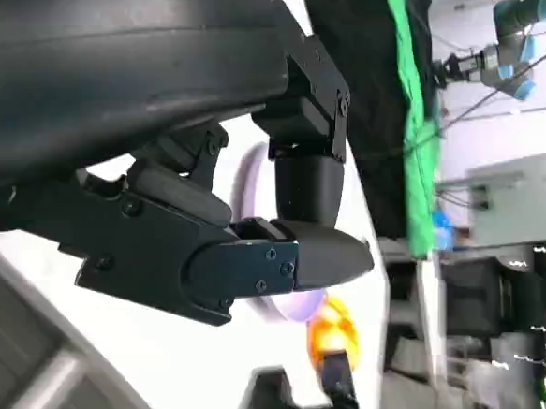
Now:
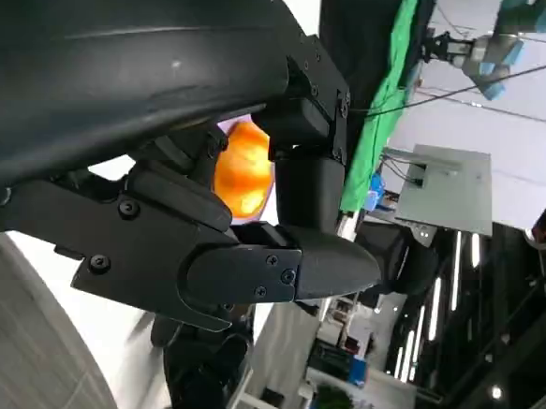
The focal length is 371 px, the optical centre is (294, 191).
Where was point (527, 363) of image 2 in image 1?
out of view
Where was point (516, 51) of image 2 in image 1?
[529, 46]
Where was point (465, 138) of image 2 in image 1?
[516, 148]
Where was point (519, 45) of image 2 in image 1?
[529, 40]
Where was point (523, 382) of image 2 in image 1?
out of view
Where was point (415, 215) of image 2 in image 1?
[493, 240]
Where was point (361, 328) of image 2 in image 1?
[486, 389]
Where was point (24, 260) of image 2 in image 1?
[99, 359]
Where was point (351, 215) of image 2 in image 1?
[425, 258]
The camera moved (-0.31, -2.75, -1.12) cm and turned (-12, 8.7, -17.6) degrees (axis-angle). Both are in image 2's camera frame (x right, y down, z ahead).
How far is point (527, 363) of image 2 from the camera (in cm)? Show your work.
Same point in image 1: out of view, so can't triangulate
Estimated depth: about 370.9 cm
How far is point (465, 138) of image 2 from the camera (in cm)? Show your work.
Same point in image 1: (516, 148)
Lens distortion: small
Without the rotation = (516, 148) rotated by (12, -8.7, 17.6) degrees = (465, 133)
Shift in y = 133 - 138 = -5 px, too small to triangulate
Estimated depth: about 226.1 cm
